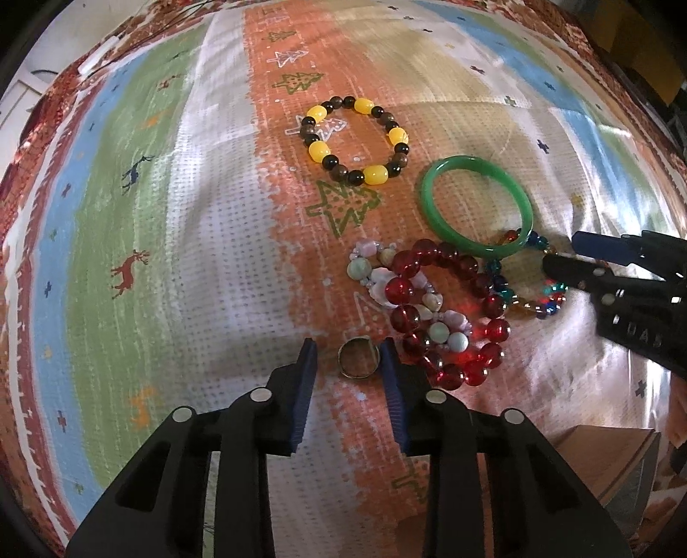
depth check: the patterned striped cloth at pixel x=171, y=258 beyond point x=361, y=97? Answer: No.
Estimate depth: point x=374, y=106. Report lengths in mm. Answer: 165
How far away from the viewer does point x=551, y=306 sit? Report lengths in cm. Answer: 12.6
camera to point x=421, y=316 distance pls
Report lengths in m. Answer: 0.122
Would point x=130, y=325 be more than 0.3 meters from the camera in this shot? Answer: No.
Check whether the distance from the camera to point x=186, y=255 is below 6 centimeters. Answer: No.
